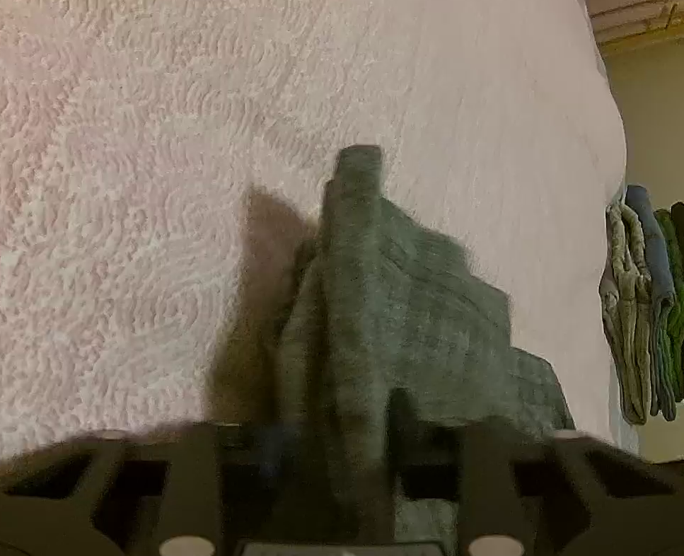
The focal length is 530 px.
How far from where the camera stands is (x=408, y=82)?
226 millimetres

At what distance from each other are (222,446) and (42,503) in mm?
37

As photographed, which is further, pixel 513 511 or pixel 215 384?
pixel 215 384

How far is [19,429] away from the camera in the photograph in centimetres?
8.3

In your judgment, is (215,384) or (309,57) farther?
(309,57)

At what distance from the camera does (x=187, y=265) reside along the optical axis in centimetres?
12.1

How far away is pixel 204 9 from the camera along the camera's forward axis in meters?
0.134

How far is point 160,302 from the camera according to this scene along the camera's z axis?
11.3cm

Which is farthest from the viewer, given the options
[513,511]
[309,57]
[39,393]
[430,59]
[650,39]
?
[650,39]

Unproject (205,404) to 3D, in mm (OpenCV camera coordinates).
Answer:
(-32, 30, 120)

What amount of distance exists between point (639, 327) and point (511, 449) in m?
0.619

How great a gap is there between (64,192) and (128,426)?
0.051m

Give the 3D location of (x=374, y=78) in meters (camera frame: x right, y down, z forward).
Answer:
(0.013, -0.081, 0.202)

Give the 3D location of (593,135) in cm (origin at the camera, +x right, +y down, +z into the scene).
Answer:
(32.2, -18.2, 60.2)

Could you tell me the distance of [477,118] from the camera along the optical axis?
0.289 m

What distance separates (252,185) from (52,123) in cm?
5.9

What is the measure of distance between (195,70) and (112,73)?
0.086 ft

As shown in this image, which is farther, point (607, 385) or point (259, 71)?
point (607, 385)

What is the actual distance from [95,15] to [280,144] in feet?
0.219

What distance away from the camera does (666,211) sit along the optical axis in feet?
2.201

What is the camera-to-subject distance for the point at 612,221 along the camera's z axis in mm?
621

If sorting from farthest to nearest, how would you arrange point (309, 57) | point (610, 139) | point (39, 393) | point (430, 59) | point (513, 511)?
1. point (610, 139)
2. point (430, 59)
3. point (309, 57)
4. point (39, 393)
5. point (513, 511)

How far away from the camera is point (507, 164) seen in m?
0.319
